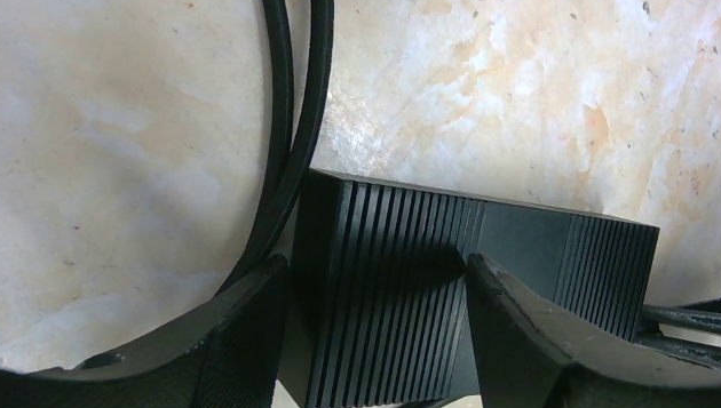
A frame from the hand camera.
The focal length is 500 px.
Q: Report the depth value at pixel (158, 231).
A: Roughly 138mm.
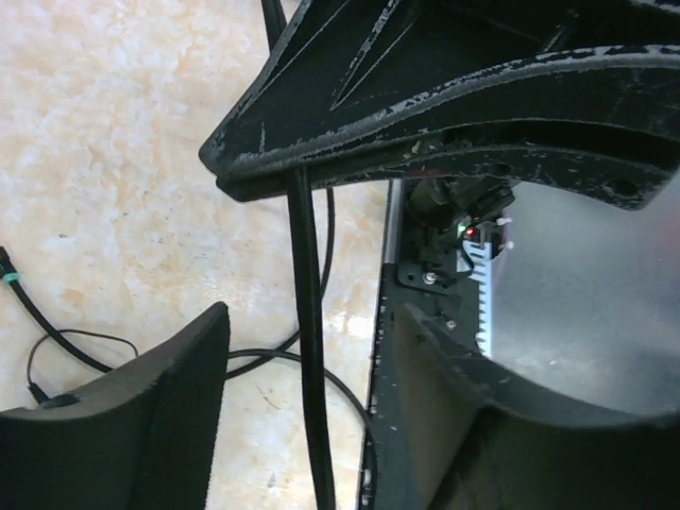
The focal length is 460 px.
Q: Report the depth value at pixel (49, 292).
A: Roughly 372mm.
